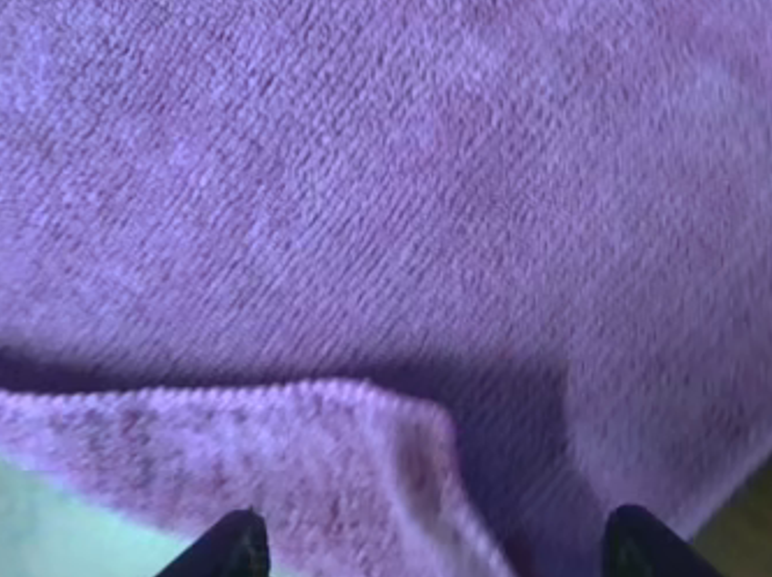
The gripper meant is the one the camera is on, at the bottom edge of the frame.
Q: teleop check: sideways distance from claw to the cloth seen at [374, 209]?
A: Left by 1 cm
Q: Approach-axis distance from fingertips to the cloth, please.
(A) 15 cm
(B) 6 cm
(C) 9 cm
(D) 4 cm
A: B
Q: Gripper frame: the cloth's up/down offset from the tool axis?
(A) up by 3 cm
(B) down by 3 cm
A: A
